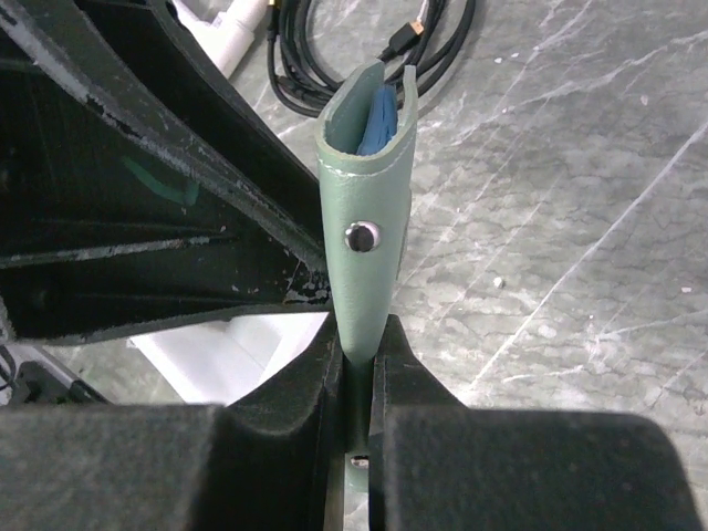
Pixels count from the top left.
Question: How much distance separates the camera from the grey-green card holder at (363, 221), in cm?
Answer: 8.7 cm.

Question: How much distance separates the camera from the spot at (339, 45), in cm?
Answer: 37.7 cm.

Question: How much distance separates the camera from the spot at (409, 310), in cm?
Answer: 31.7 cm.

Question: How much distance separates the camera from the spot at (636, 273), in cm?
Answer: 25.0 cm.

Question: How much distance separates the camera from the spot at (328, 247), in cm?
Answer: 9.4 cm.

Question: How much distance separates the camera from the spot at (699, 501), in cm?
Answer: 22.3 cm.

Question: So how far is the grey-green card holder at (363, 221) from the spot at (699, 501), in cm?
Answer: 24.9 cm.

